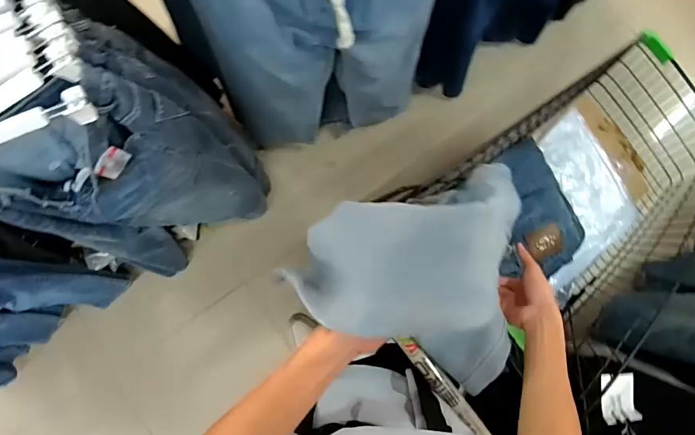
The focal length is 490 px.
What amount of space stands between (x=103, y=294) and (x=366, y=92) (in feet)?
3.354

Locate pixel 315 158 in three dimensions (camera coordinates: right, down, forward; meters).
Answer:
(-0.104, -0.195, 1.594)

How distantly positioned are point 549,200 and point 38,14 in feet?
3.310

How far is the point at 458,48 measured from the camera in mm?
1365

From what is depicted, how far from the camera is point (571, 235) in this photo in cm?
102.9

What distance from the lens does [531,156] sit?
1036mm

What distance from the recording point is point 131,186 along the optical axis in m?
0.770

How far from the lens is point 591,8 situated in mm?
1602

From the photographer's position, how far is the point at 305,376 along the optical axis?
1.287 ft

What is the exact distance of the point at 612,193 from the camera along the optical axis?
1126 millimetres

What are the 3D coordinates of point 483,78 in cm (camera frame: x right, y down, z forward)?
(49.2, -48.6, 162.7)

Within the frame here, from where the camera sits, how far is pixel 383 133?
1.573m

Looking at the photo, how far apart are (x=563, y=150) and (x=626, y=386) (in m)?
0.586

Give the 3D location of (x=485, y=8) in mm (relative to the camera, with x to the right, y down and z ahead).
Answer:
(389, -562, 1195)

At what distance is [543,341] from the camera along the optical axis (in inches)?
22.64

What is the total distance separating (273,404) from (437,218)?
0.684 feet
